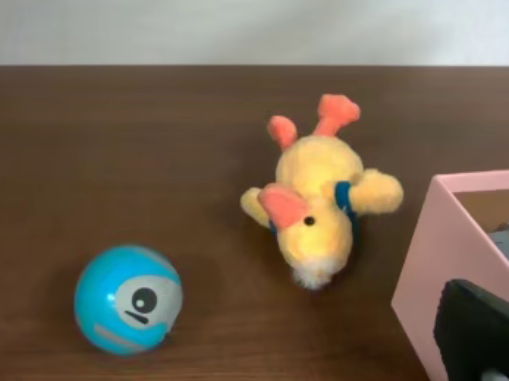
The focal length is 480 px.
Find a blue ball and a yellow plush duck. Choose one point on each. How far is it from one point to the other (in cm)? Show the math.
Blue ball: at (128, 295), depth ≈ 24.0 cm
Yellow plush duck: at (326, 191), depth ≈ 32.7 cm
Difference across the image ≈ 12.7 cm
Depth difference = 32.7 − 24.0 = 8.7 cm
Distance = √(difference across the image² + depth difference²) = √(12.7² + 8.7²) = 15.4 cm
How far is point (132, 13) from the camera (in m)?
0.582
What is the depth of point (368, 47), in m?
0.621
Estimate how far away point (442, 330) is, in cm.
9.4
